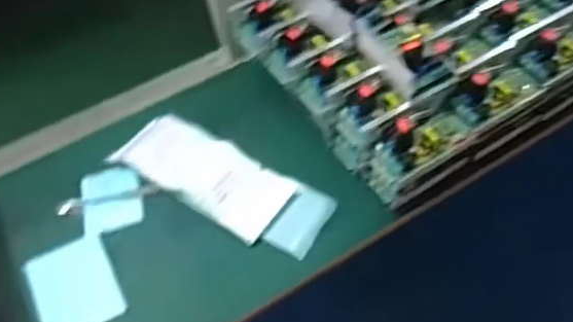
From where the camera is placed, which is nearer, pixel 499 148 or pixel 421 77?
pixel 421 77

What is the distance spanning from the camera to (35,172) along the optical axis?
96.8 centimetres

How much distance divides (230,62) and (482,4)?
421mm

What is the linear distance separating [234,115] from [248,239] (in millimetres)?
265

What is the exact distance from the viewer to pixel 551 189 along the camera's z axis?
88.6 centimetres

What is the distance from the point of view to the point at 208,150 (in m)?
0.903

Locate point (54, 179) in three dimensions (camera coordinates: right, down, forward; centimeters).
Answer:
(-32.7, 2.5, 95.8)

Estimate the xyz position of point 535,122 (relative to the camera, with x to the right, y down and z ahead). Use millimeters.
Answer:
(370, -56, 880)

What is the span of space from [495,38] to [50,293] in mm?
690

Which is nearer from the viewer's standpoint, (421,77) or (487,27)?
(421,77)

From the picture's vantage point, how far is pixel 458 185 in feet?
2.947

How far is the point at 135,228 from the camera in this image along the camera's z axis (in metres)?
0.872

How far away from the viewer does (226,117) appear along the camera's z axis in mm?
1029

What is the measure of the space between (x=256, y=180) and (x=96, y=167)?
0.250 metres

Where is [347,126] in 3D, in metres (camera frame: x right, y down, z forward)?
(0.084, -0.047, 0.827)

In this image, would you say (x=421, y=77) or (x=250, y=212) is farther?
(x=250, y=212)

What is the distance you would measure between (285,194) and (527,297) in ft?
1.278

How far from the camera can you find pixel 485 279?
939 millimetres

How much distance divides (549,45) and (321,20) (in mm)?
329

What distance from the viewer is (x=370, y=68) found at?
2.702 ft

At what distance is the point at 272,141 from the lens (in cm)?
101.5
